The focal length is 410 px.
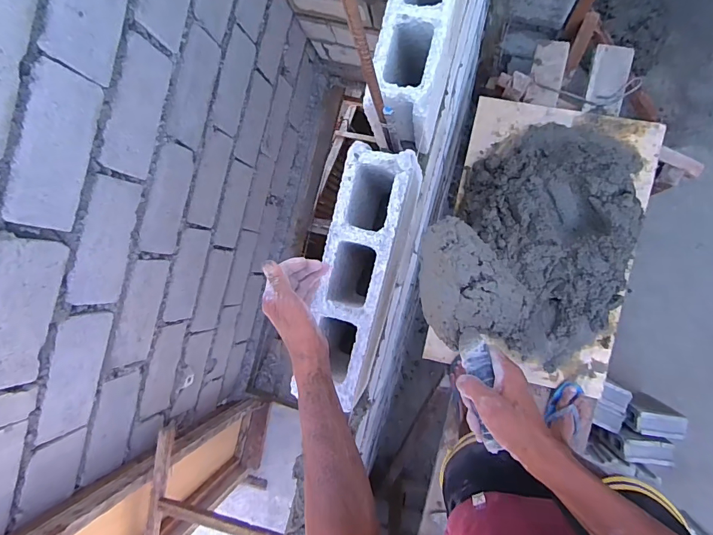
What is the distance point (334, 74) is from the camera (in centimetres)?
241.9

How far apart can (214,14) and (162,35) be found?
0.951 ft

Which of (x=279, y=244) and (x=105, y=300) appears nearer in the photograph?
(x=105, y=300)

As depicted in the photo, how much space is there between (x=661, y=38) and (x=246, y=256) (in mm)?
2328

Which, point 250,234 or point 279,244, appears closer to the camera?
point 250,234

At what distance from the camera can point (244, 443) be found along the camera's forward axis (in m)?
2.527

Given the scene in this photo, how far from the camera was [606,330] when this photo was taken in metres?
1.176

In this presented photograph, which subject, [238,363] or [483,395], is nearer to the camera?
[483,395]

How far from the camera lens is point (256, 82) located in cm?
185.3

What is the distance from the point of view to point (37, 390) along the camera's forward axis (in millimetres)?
1206

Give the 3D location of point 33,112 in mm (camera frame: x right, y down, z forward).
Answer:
(-754, -363, 972)

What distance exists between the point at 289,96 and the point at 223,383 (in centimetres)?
160.8

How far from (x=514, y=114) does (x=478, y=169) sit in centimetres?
20.3

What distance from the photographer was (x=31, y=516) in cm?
133.3

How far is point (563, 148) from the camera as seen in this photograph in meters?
1.155

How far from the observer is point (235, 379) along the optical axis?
2397mm

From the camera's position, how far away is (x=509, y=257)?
1.104 metres

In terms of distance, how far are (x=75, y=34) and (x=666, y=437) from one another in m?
2.499

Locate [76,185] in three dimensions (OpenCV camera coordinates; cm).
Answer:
(-76.3, -22.4, 113.2)

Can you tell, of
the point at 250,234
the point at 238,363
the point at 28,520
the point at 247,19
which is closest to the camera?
the point at 28,520

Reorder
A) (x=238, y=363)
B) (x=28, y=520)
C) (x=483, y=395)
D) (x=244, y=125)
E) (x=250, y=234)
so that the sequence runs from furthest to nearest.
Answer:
(x=238, y=363), (x=250, y=234), (x=244, y=125), (x=28, y=520), (x=483, y=395)

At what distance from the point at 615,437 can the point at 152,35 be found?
7.751 ft

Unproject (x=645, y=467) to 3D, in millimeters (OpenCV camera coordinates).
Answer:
(1242, 859, 1739)
